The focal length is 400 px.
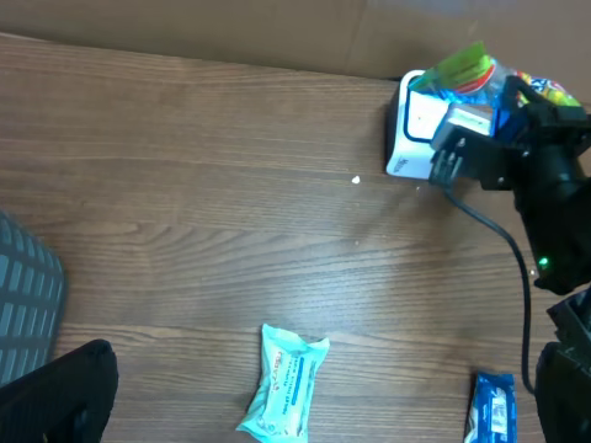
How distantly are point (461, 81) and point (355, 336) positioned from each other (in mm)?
310

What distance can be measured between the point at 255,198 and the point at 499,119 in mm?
302

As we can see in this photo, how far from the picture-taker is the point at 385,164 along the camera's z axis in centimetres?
54.4

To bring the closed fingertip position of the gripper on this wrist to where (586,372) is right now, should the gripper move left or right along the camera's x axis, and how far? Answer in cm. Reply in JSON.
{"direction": "right", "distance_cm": 5.0}

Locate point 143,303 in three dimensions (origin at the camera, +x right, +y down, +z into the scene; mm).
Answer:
(-177, 96, 480)

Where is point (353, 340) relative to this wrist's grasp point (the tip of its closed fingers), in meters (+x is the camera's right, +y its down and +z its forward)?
(0.067, 0.112, 0.392)

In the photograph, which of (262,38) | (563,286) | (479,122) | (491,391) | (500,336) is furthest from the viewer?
(262,38)

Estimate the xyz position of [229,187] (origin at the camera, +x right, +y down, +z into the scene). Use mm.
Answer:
(-85, -44, 531)

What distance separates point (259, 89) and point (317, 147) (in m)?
0.120

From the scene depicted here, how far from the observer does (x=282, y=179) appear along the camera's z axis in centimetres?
54.1

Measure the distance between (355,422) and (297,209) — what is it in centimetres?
26.8

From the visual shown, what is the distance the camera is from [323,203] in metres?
0.536

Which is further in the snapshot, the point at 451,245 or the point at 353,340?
the point at 451,245

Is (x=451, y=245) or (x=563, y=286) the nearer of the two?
(x=563, y=286)

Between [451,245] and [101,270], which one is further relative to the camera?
[451,245]

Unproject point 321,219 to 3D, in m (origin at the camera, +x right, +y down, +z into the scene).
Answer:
(0.036, -0.002, 0.529)

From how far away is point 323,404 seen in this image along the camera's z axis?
1.518 ft

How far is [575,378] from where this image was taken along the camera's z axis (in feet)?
0.241

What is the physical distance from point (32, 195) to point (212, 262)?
23.4cm

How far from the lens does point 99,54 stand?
571mm

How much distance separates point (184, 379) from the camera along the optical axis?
0.459 metres

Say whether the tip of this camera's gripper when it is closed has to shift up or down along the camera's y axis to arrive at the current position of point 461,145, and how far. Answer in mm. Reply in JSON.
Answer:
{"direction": "up", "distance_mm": 98}

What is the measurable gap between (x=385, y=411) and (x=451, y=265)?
205 millimetres

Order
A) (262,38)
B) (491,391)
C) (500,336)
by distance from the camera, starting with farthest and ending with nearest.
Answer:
(262,38), (500,336), (491,391)

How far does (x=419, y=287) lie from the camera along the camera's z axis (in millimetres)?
513

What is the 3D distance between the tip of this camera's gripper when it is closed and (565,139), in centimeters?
32.6

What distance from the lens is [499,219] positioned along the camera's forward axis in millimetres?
551
